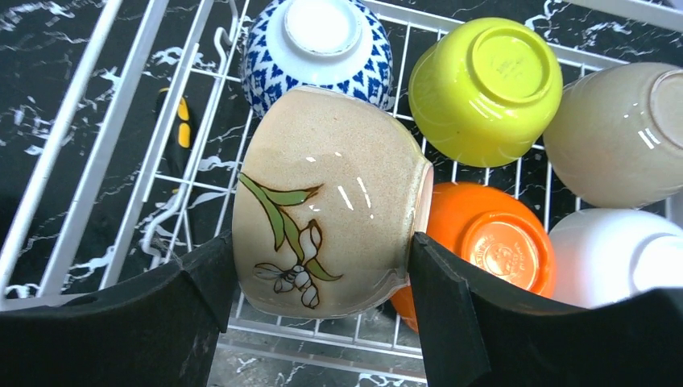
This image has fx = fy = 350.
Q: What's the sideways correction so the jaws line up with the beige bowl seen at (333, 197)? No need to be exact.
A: right by 5 millimeters
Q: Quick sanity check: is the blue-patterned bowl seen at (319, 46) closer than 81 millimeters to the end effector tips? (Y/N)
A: N
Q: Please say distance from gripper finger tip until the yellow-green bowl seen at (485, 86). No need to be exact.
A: 153 millimeters
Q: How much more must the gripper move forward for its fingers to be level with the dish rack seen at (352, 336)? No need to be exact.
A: 9 millimeters
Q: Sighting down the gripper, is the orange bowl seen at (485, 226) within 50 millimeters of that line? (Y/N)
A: N
